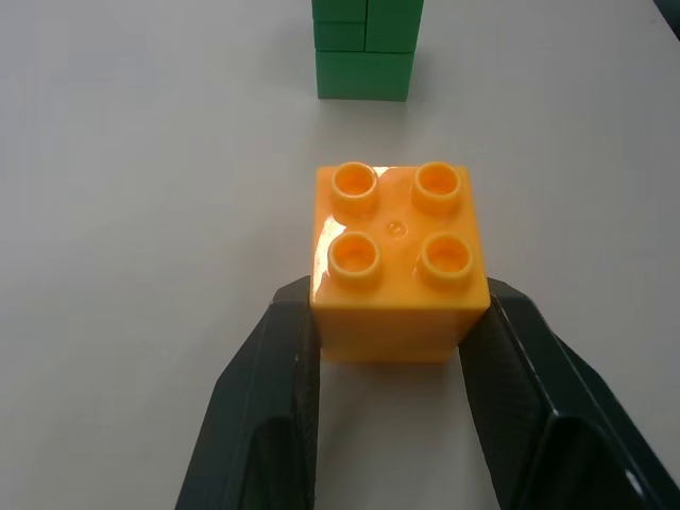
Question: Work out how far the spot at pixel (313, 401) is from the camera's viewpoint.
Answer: 7.6cm

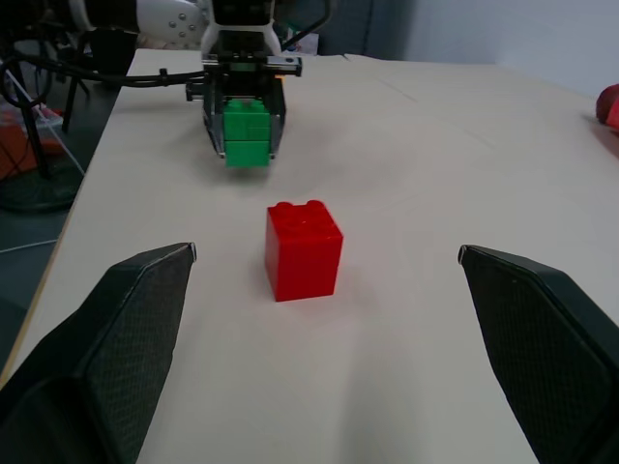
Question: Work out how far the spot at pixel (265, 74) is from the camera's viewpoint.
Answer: 29.5cm

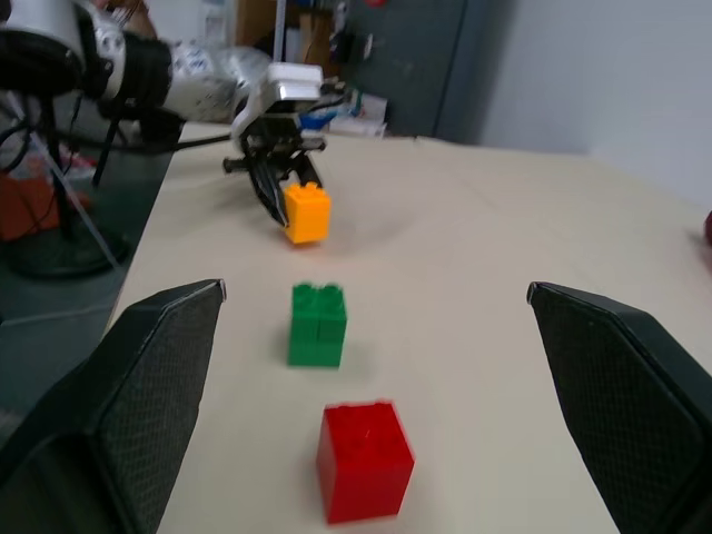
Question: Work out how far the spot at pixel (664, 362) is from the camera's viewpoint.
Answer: 6.2cm

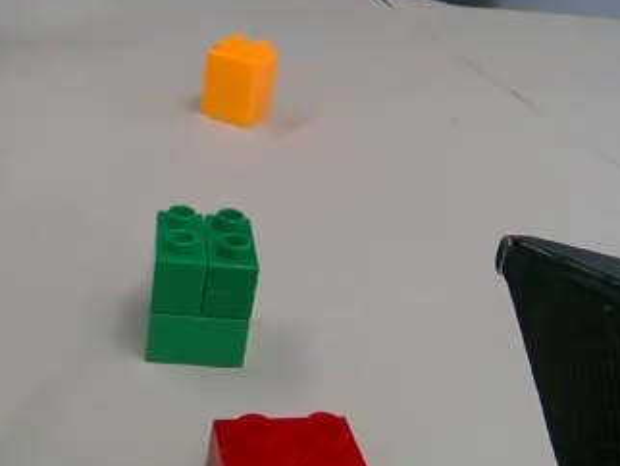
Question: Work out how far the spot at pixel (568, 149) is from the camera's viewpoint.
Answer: 47.6cm

